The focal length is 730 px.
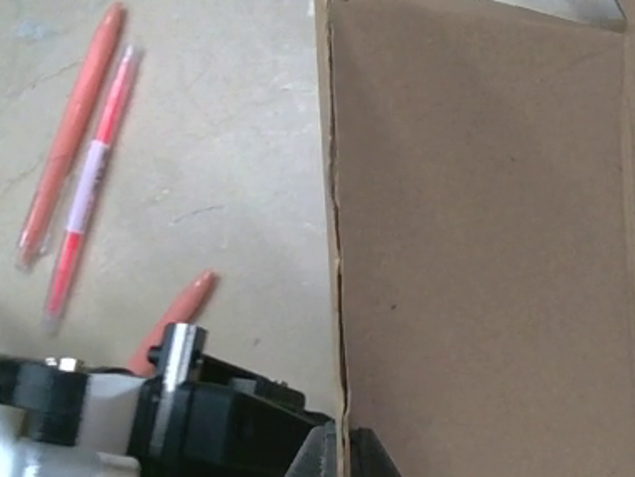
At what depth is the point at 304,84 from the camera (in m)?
0.360

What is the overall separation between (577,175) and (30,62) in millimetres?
307

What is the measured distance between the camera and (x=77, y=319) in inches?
15.06

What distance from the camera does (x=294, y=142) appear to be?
1.174ft

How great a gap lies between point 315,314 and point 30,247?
16.1cm

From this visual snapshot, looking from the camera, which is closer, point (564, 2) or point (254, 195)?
point (564, 2)

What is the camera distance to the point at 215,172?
36.9 centimetres

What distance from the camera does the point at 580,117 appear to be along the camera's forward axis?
0.237 meters

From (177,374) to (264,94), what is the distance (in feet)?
0.622

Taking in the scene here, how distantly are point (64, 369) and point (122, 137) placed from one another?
244mm

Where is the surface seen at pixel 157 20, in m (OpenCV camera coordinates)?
(-0.082, -0.112, 0.388)

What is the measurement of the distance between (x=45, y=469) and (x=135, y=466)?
0.020 meters

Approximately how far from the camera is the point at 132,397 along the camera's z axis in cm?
20.2

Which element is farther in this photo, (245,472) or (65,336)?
(65,336)

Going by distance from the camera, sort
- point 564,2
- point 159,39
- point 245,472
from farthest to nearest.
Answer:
point 159,39, point 564,2, point 245,472

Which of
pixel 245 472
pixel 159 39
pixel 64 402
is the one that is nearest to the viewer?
pixel 64 402

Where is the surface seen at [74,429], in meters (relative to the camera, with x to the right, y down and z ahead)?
(-0.052, 0.041, 0.154)

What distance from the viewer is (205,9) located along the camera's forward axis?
38.1 cm

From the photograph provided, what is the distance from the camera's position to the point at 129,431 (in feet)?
0.657

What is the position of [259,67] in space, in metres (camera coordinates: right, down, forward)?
(-0.028, -0.084, 0.368)

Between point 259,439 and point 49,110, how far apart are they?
0.262 metres

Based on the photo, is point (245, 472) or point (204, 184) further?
point (204, 184)

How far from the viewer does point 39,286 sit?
1.286ft
